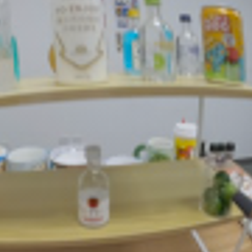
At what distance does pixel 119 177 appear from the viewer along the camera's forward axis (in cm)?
40.9

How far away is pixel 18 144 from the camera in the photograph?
2.031m

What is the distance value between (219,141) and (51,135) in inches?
67.75

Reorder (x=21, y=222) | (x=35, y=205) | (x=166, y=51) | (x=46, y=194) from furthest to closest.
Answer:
(x=46, y=194), (x=35, y=205), (x=21, y=222), (x=166, y=51)

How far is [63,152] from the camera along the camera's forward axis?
0.707 meters

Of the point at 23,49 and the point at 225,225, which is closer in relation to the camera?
the point at 225,225

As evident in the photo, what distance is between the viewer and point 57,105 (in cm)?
202.5

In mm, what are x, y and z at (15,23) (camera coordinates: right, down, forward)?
(-855, -882, 1759)

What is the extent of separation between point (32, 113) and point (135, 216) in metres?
1.885

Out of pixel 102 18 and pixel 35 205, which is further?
pixel 35 205

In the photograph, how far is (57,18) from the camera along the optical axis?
213 millimetres

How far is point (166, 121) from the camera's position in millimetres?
2298

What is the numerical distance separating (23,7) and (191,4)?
1.501 metres

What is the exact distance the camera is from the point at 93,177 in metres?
0.268

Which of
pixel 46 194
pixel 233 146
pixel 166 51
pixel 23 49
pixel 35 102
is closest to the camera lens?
pixel 35 102

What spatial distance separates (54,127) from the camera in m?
2.071

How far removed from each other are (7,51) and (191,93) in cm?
18.5

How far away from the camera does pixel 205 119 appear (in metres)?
2.386

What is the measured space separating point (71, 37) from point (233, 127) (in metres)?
2.601

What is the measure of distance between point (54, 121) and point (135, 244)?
1.745 meters

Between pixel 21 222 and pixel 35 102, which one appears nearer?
pixel 35 102

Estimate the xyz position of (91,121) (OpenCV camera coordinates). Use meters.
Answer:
(-0.303, -0.038, 2.135)

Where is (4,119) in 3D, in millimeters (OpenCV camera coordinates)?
(-1044, -80, 1940)
